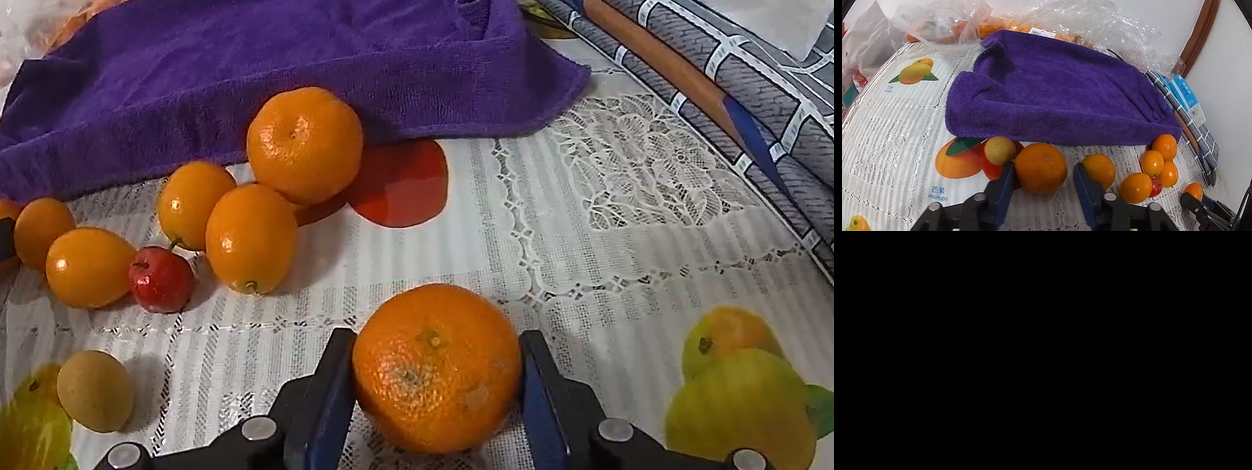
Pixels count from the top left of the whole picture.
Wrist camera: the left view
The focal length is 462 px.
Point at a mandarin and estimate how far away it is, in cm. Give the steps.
Pixel: (438, 365)
Edge pixels: (356, 385), (520, 353)
Size in pixels = √((520 − 356)² + (385 − 353)²) = 167 px
Real size ≈ 3.7 cm
Depth = focal length × real size / size in pixels = 462 × 3.7 / 167 = 10.2 cm
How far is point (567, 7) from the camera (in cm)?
23.5
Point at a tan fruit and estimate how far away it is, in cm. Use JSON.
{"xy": [94, 390], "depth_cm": 10.7}
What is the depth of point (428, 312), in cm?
10.3
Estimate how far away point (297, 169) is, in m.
0.15
